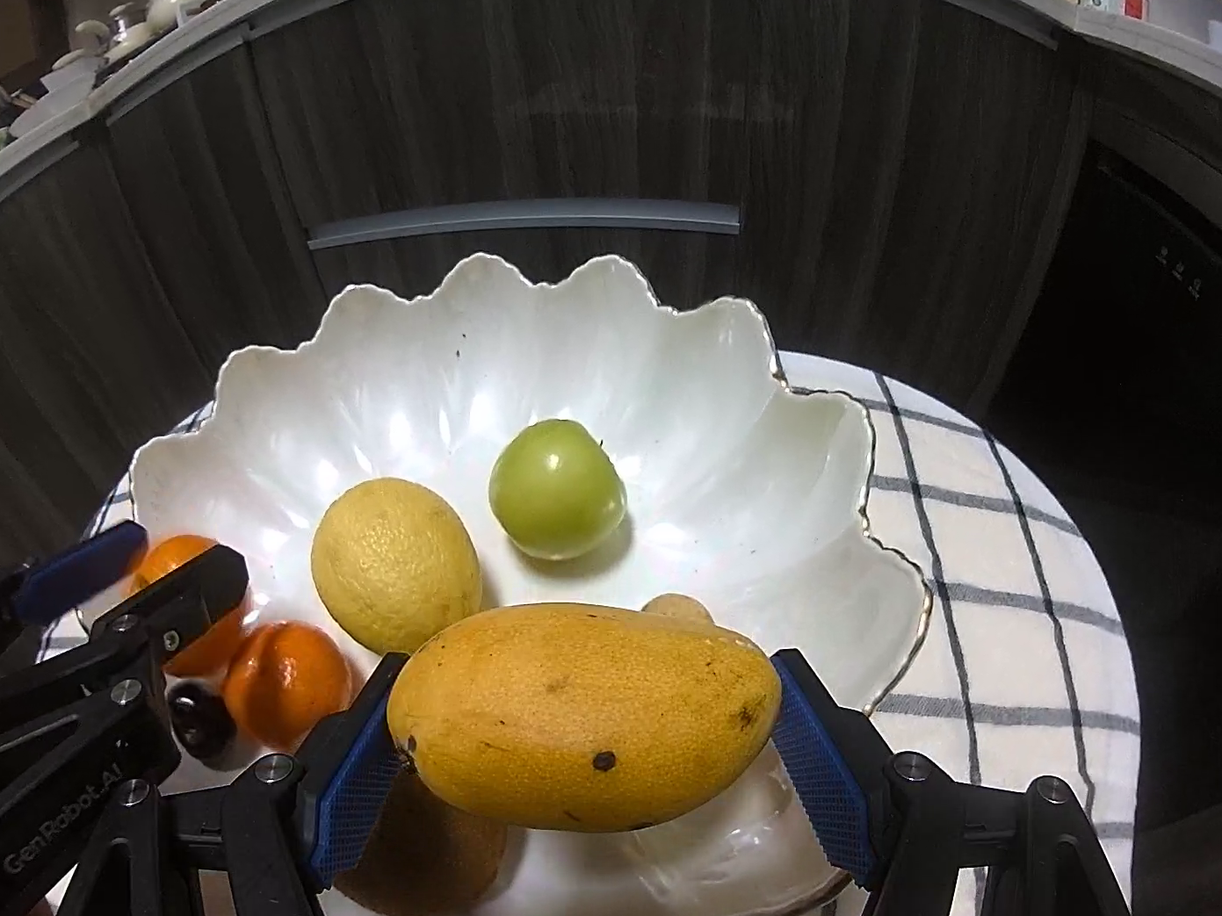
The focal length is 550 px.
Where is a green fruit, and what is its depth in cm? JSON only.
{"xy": [558, 487], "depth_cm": 17.3}
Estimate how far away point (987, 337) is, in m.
0.580
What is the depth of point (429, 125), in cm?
50.5
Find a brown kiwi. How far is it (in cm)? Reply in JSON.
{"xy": [430, 854], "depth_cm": 11.0}
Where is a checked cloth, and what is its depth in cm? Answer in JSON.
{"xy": [977, 539], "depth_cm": 20.4}
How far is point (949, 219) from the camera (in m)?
0.475
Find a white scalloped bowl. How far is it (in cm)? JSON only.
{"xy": [425, 380], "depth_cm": 24.7}
